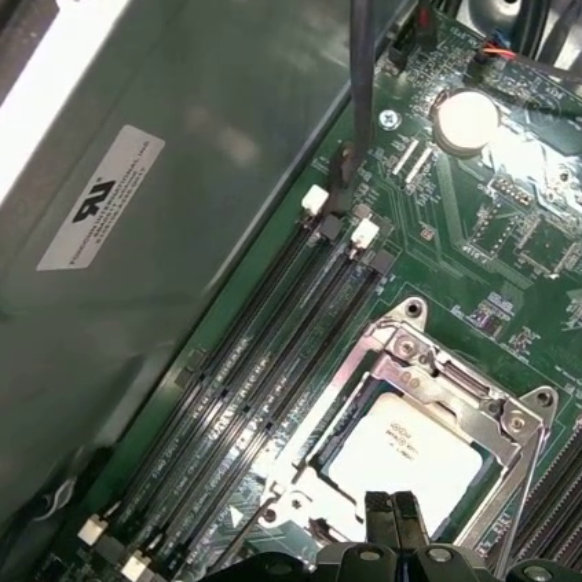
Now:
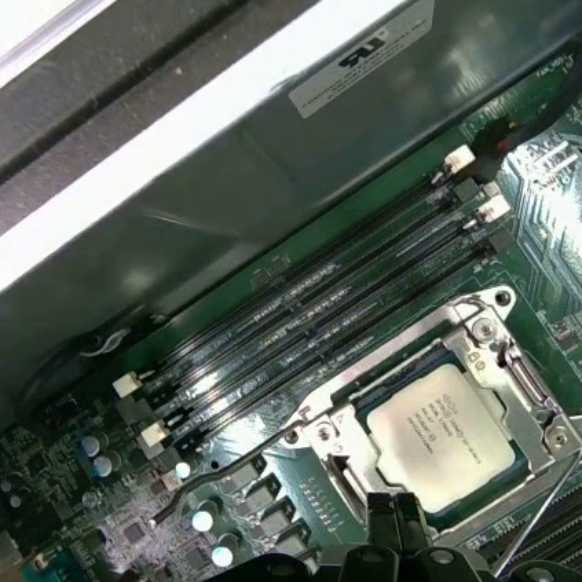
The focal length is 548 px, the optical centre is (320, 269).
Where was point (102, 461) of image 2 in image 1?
out of view
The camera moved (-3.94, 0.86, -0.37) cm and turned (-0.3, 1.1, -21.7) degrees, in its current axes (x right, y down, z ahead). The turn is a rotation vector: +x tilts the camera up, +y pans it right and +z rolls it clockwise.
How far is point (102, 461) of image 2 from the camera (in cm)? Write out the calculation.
Match in image 1: out of view, so can't triangulate
Depth ~ 20.6 cm
